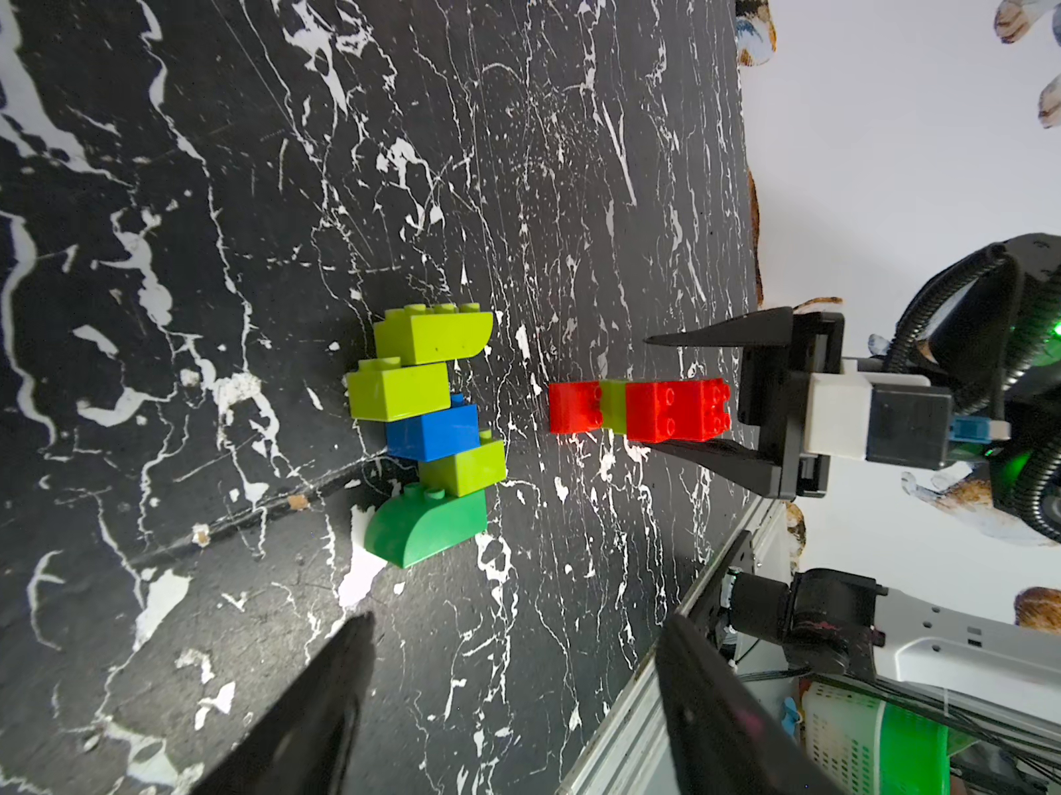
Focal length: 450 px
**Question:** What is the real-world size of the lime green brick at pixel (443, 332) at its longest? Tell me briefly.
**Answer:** 52 mm.

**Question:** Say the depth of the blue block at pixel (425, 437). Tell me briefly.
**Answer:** 185 mm or so.

